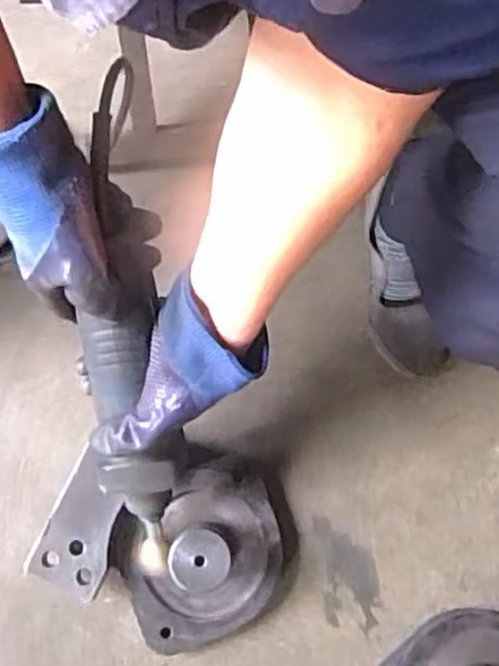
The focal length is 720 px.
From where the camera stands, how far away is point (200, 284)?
0.440 meters

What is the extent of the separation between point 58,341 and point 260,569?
27.9cm

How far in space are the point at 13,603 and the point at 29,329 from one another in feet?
0.799

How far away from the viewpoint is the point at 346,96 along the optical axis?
12.24 inches

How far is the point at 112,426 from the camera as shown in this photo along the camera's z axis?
50.1 cm

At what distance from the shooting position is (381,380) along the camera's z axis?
0.671m

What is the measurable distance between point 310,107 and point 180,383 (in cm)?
20.8

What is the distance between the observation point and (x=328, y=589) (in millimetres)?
631

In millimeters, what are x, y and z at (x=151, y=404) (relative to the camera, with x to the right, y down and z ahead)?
(-66, 48, 484)

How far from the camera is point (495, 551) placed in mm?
645

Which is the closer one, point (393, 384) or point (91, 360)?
point (91, 360)

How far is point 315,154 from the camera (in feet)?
1.125

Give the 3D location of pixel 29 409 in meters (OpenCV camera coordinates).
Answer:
(-0.203, 0.070, 0.662)

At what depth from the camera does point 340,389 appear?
66.8cm

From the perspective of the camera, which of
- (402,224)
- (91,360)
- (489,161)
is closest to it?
(489,161)

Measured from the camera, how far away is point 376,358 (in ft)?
2.208

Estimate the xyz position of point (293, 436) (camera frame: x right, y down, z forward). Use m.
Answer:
(0.040, 0.094, 0.657)

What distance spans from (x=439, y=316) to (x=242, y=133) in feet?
0.783

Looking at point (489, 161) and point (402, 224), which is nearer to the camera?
point (489, 161)

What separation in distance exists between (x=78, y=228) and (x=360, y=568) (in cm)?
40.1

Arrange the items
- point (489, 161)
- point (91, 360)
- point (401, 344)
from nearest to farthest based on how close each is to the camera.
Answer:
point (489, 161), point (91, 360), point (401, 344)

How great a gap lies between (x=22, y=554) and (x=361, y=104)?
49.8 centimetres

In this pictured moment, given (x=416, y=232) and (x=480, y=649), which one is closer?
(x=416, y=232)
